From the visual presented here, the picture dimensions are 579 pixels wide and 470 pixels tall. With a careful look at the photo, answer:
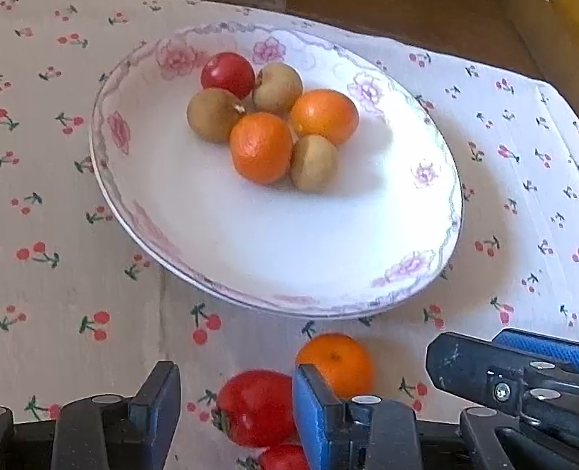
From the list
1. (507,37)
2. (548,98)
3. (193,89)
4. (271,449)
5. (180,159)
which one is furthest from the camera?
(507,37)

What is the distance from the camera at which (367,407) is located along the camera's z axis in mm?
105

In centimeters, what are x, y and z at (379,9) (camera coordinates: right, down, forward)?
(16.9, -40.9, 90.0)

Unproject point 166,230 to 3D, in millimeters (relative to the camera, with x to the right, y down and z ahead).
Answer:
(-53, -2, 228)

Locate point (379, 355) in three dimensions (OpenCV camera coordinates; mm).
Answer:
(42, 55, 241)

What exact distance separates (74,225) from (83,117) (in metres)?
0.071

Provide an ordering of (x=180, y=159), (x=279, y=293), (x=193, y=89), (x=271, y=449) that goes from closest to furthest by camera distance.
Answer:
(x=271, y=449) → (x=279, y=293) → (x=180, y=159) → (x=193, y=89)

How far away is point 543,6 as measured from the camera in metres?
0.960

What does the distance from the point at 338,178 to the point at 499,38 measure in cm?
91.7

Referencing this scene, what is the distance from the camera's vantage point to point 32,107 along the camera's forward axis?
26.0 centimetres

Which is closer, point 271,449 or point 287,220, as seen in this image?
point 271,449

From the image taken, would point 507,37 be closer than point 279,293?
No

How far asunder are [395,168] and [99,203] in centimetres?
16.1

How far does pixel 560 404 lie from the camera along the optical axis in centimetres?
9.7

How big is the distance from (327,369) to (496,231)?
6.34 inches

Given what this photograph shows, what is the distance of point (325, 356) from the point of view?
8.33 inches

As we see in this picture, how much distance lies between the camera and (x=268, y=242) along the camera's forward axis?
25.1 cm

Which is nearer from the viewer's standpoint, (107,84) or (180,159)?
(107,84)

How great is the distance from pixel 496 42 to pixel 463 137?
2.583ft

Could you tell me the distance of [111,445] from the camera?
9.5cm

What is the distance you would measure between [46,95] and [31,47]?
1.83 inches

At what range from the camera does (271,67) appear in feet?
0.933

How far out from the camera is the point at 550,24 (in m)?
0.942
